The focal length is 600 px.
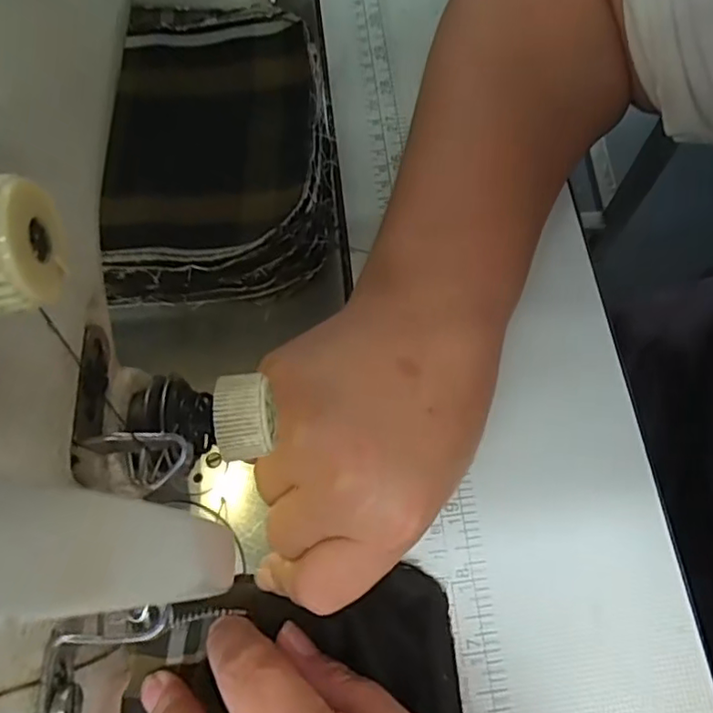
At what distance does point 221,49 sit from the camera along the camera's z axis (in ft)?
0.869

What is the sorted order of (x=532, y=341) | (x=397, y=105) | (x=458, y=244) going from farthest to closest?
(x=397, y=105)
(x=532, y=341)
(x=458, y=244)

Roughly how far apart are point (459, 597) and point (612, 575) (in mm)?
63

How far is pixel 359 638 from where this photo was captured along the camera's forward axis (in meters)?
0.228

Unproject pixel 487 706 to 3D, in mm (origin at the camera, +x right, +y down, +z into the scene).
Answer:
(50, 130, 233)

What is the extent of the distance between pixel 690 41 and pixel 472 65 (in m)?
0.090

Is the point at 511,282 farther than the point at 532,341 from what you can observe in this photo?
No

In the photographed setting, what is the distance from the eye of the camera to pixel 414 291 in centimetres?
22.1

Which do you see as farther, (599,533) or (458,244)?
(599,533)

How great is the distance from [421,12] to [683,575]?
1.041 ft

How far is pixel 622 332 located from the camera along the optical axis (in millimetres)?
419

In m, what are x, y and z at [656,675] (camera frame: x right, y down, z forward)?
(0.115, 0.121, 0.233)

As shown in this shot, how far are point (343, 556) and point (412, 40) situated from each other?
0.917 feet

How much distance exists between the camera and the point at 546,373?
0.270 m

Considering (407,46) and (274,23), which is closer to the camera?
(274,23)

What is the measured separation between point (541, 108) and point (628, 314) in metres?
0.231

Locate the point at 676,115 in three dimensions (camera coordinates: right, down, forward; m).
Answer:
(0.146, -0.110, 0.259)

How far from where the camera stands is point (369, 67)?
0.324 meters

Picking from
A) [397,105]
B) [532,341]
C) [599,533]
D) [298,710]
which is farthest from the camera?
[397,105]

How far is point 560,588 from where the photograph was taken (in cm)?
24.5

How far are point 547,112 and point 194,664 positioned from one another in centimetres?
26.6

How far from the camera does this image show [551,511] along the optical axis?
25.4 cm

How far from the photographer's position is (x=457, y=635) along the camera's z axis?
24.1cm
